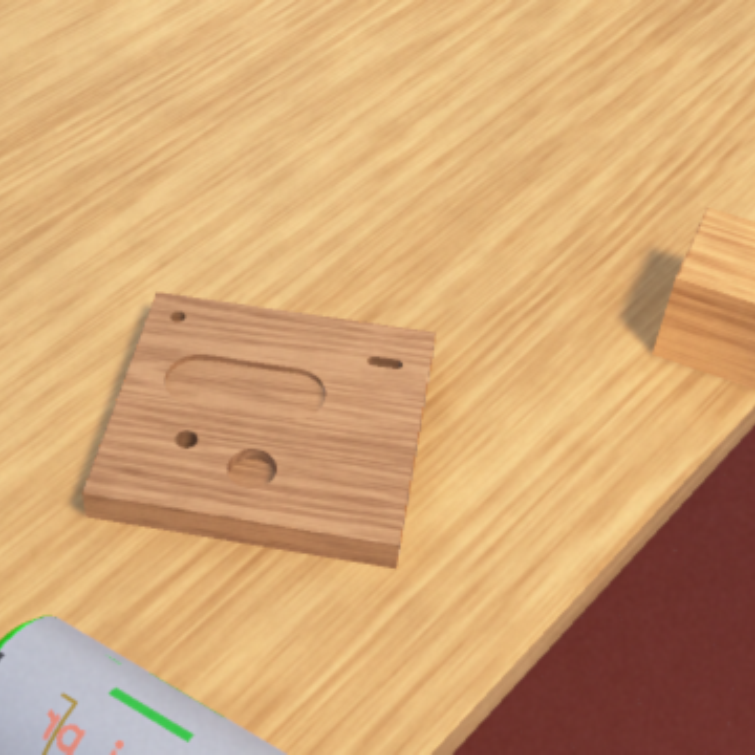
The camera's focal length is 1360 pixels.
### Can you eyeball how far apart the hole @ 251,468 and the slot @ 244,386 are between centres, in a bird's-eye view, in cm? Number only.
5

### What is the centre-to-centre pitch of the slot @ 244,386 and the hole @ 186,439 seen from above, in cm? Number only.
4

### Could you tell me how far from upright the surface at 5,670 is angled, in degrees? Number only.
82

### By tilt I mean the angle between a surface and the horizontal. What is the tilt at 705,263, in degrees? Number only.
0

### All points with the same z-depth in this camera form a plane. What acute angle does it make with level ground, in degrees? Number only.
42

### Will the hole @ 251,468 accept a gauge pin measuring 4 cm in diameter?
No

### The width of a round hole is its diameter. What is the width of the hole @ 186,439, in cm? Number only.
1

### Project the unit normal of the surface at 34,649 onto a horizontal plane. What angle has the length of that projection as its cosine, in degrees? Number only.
76

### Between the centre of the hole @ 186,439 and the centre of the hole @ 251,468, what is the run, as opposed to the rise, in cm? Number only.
3

